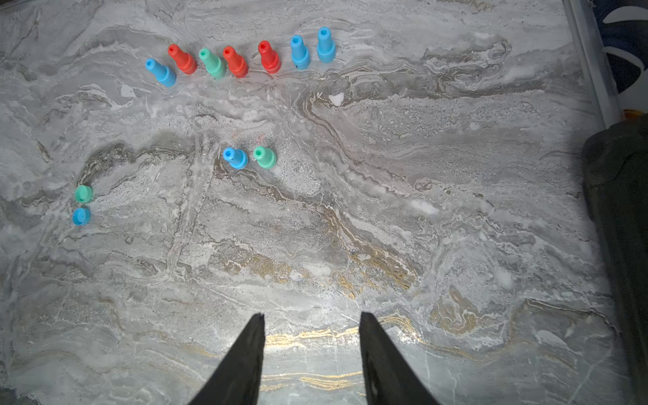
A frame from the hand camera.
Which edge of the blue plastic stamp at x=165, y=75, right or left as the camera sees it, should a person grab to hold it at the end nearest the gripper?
Right.
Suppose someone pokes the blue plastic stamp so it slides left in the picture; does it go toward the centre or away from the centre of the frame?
Away from the centre.
